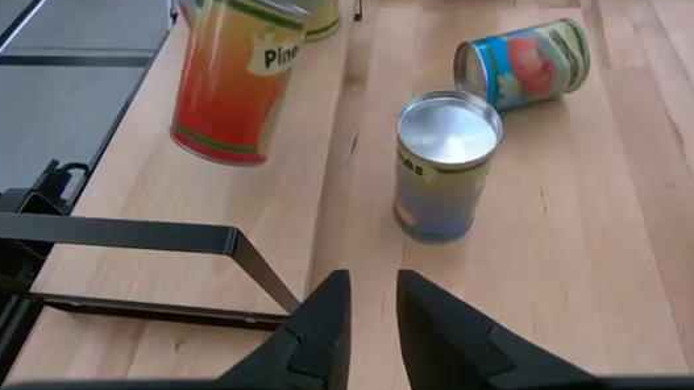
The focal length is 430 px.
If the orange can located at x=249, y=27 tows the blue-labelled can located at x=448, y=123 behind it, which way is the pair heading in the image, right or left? left
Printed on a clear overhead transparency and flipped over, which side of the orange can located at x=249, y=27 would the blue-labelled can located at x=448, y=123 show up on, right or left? left
